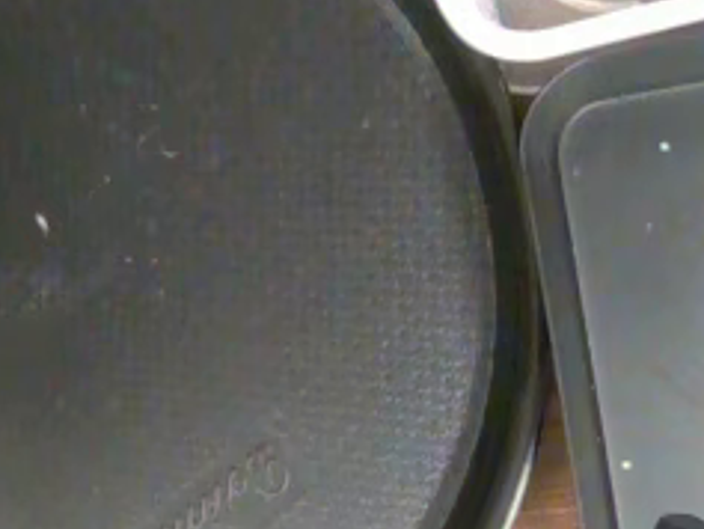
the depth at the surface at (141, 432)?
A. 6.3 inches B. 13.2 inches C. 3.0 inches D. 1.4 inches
B
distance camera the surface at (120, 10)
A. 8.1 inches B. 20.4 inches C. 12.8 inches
C
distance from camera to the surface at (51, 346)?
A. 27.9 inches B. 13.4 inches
B
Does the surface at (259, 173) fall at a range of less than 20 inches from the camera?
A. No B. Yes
B
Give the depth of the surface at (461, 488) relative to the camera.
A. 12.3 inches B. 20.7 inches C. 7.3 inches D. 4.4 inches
A
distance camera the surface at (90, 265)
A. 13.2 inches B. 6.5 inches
A
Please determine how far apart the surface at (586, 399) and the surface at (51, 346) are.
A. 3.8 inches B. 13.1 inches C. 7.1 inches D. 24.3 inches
C
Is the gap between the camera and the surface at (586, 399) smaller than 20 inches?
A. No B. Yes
B
